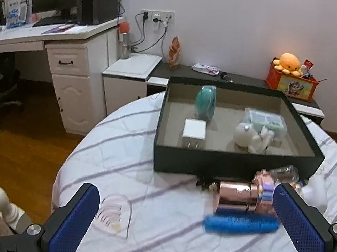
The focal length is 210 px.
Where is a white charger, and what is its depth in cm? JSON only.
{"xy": [195, 132], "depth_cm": 36.3}
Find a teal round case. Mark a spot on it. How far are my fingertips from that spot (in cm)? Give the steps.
Where the fingertips would meet: at (183, 178), depth ~ 13.1 cm
Teal round case: at (206, 101), depth ~ 40.2 cm
Ahead = object depth - fingertip depth = 40.2 - 13.1 = 27.1 cm
Right of the fingertips ~ 4.2 cm
Down from the fingertips ~ -7.9 cm
Straight-line distance = sqrt(ahead**2 + right**2 + down**2) = sqrt(27.1**2 + 4.2**2 + (-7.9)**2) = 28.5 cm
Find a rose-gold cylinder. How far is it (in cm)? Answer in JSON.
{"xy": [236, 196], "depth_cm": 24.7}
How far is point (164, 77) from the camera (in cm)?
132.2
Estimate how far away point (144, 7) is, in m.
1.312
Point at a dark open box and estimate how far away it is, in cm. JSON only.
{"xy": [234, 164], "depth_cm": 29.8}
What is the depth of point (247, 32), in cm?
132.6
